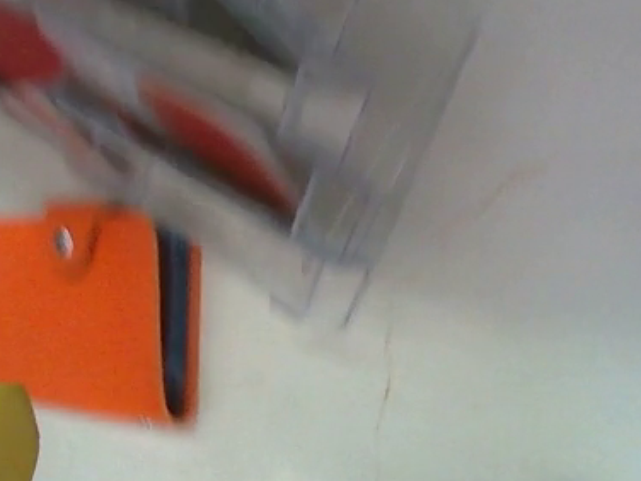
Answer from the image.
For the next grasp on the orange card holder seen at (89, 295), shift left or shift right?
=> Left
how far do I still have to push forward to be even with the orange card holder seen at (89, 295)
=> 127 millimetres
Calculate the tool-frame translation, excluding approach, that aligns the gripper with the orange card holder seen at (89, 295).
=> 98 millimetres left, then 75 millimetres down
